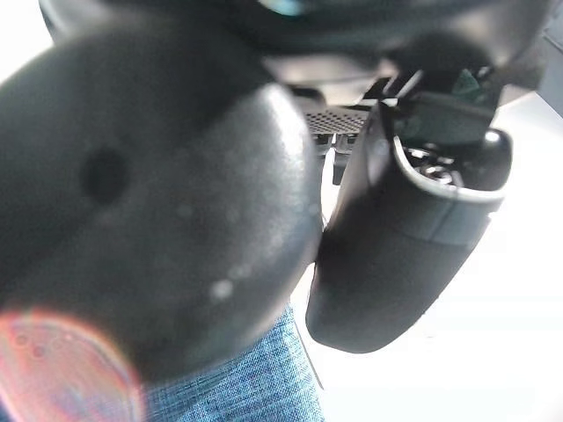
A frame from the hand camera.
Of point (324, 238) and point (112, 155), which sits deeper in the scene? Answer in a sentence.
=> Point (324, 238) is the farther one.
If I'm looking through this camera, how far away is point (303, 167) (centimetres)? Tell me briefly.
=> Roughly 6.1 cm from the viewpoint.
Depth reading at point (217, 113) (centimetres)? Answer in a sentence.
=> Point (217, 113) sits about 5.2 cm away.
